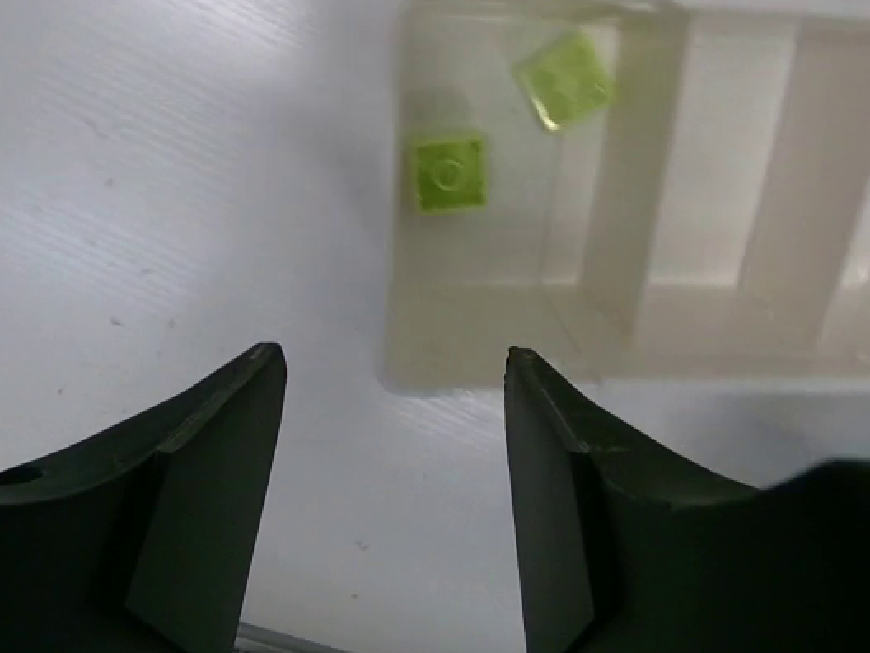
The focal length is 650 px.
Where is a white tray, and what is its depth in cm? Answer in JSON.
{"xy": [730, 225], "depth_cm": 32.5}
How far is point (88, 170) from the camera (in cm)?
28.4
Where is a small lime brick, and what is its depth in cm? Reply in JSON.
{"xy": [565, 83], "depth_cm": 27.1}
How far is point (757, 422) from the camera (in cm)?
38.0
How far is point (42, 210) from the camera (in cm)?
28.8
